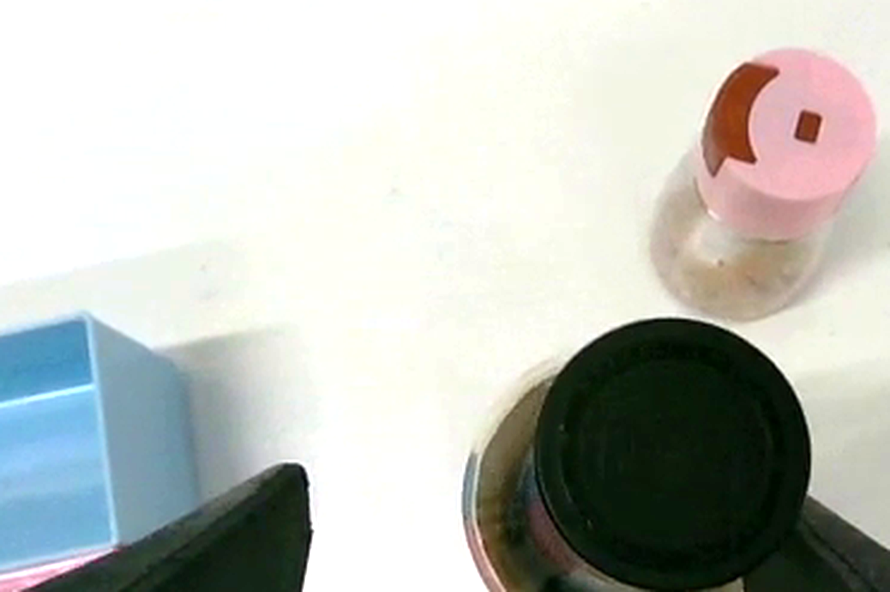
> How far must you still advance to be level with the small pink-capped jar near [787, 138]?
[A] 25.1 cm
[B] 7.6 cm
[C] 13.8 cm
[C]
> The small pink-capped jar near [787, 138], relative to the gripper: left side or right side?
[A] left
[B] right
[B]
